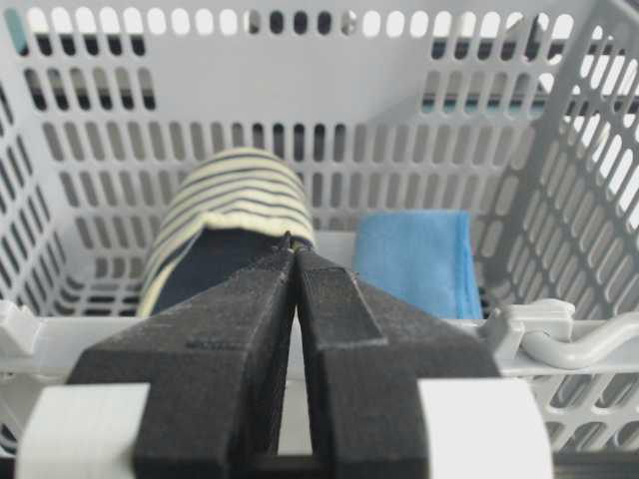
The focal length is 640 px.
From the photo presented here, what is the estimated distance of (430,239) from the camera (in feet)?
1.383

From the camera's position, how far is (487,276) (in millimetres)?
552

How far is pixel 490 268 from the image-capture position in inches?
21.64

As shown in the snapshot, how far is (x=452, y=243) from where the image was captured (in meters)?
0.418
